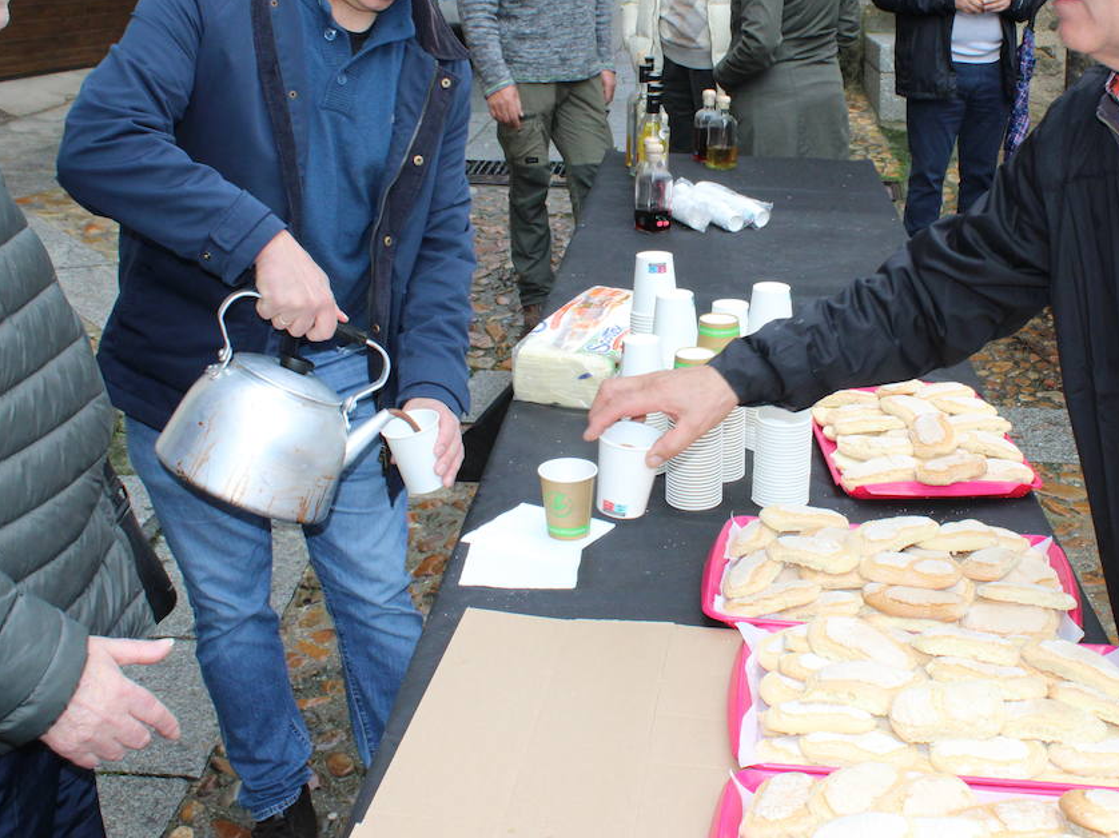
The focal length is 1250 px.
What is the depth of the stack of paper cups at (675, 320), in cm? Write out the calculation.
Edges: (673, 288), (673, 361)
Actual size ≈ 14.9 cm
Size in pixels = 361 - 288 = 73 px
Distance = focal length × actual size / size in pixels = 1250 × 14.9 / 73 = 255.1 cm
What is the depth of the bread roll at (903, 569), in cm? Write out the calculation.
Edges: (858, 566), (961, 576)
Actual size ≈ 14.9 cm
Size in pixels = √((961 - 858)² + (576 - 566)²) = 103 px
Distance = focal length × actual size / size in pixels = 1250 × 14.9 / 103 = 180.8 cm
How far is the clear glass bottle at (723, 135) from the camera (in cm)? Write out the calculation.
Edges: (723, 93), (714, 169)
Actual size ≈ 28.9 cm
Size in pixels = √((723 - 714)² + (169 - 93)²) = 77 px
Distance = focal length × actual size / size in pixels = 1250 × 28.9 / 77 = 469.2 cm
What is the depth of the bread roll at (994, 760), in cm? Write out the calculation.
Edges: (928, 754), (1046, 759)
Actual size ≈ 13.5 cm
Size in pixels = √((1046 - 928)² + (759 - 754)²) = 118 px
Distance = focal length × actual size / size in pixels = 1250 × 13.5 / 118 = 143.0 cm
